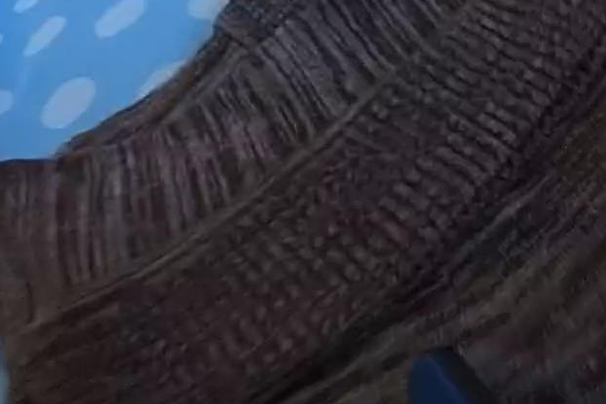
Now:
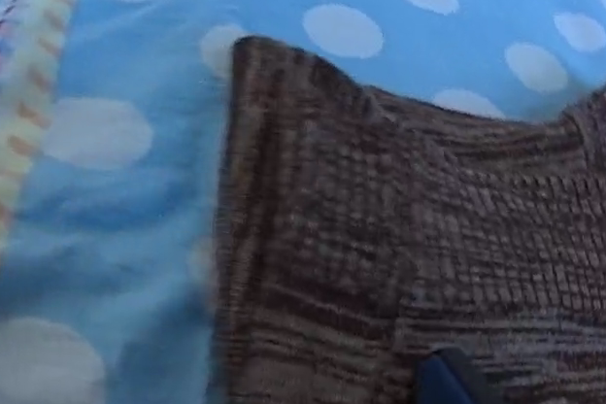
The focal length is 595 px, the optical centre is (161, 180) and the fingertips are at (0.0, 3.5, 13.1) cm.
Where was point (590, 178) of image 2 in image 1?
[246, 62]
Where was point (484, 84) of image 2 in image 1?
[171, 52]
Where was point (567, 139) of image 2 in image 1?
[219, 46]
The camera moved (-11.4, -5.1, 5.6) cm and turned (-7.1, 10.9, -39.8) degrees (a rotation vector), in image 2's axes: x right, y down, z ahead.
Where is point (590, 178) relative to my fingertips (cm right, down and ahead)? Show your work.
Match in image 1: (246, 62)
Lens distortion: too large to triangulate
Depth ≈ 15.5 cm
Right of the camera ≈ 13.8 cm
Down from the camera ≈ -0.1 cm
From the fingertips = (right, down, depth) − fingertips = (13.8, -0.1, 15.5) − (0.0, 3.5, 13.1) = (13.8, -3.6, 2.4) cm
Would the fingertips close on that exact spot? no
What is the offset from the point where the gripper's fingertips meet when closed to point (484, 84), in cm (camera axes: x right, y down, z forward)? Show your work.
Match in image 1: (171, 52)
Lens distortion: too large to triangulate
Depth ≈ 19.3 cm
Right of the camera ≈ 11.8 cm
Down from the camera ≈ -3.5 cm
From the fingertips = (right, down, depth) − fingertips = (11.8, -3.5, 19.3) − (0.0, 3.5, 13.1) = (11.8, -7.0, 6.2) cm
Would the fingertips close on that exact spot? no
